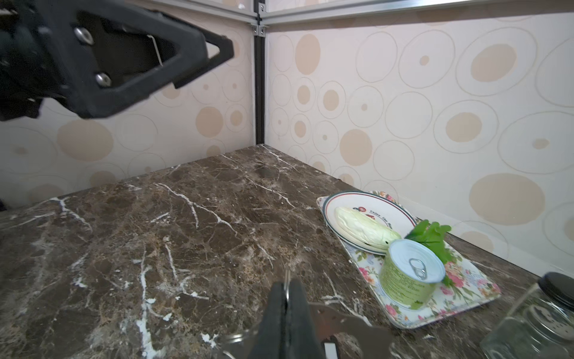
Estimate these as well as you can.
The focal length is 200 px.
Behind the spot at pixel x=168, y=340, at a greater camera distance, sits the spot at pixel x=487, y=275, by 4 inches.
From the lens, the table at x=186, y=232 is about 16 inches away.
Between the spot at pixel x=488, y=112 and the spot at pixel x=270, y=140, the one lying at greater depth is the spot at pixel x=270, y=140.
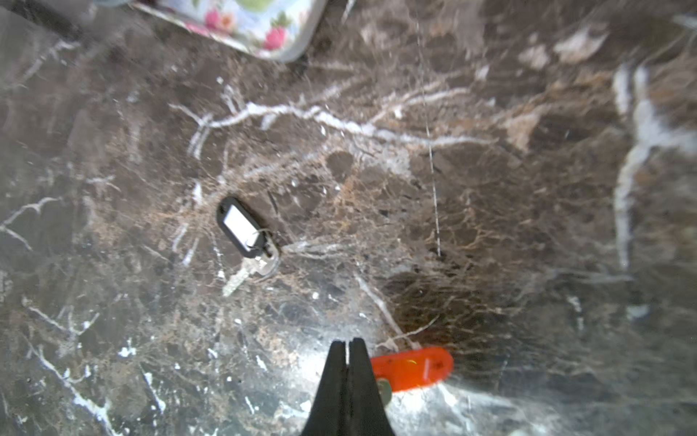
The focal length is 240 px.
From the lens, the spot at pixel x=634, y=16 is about 4 inches away.
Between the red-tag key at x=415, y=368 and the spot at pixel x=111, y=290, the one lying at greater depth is the spot at pixel x=111, y=290.
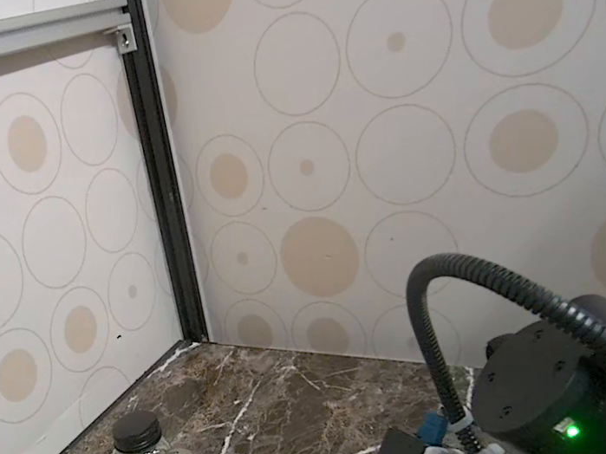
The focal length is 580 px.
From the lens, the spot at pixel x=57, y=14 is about 25 inches away.
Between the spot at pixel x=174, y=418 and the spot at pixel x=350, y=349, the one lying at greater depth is the spot at pixel x=350, y=349.
